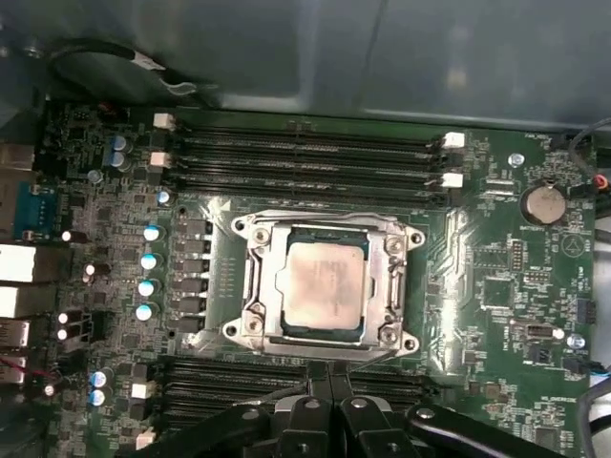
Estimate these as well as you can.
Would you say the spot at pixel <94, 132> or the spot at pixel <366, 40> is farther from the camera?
The spot at pixel <94, 132>.

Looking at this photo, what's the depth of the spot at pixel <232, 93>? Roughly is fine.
8 in.

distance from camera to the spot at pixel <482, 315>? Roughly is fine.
8 in.

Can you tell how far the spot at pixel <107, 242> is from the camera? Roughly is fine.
8 in.

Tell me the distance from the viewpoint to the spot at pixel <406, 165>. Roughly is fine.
8 in.

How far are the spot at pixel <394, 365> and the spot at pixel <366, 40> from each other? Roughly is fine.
6 in.

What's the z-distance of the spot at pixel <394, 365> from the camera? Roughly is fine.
8 in.

